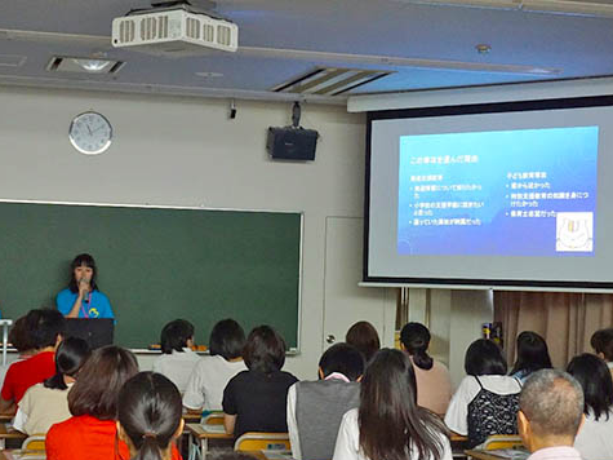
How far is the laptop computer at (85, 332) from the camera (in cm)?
705.5
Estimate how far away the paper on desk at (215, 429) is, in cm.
575.8
